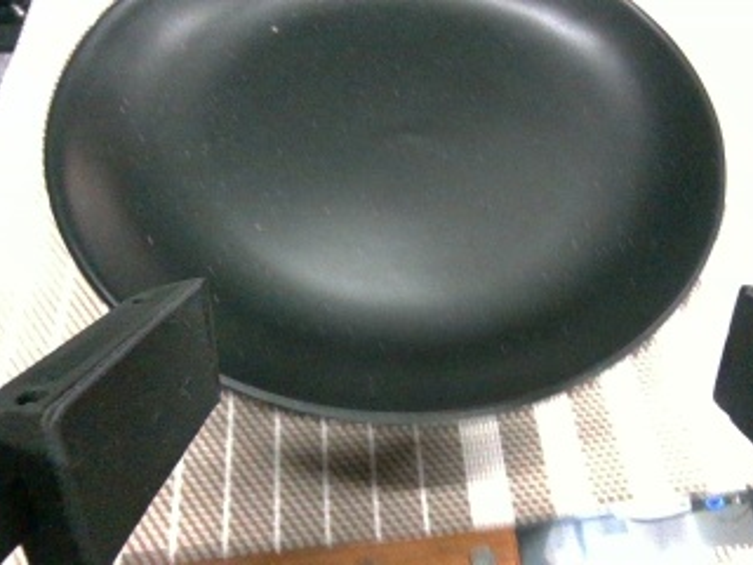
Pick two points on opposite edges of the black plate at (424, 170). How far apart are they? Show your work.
Real span ≈ 18.9 cm
Opposite edges: (55, 210), (721, 210)
Apparent span = 721 − 55 = 666 px
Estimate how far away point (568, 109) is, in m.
0.191
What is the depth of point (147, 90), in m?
0.176
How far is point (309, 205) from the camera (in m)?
0.166
